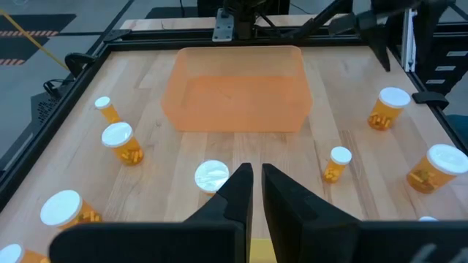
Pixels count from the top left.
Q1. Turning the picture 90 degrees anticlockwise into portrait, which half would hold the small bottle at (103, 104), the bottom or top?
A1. bottom

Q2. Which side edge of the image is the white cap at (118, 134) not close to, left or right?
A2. right

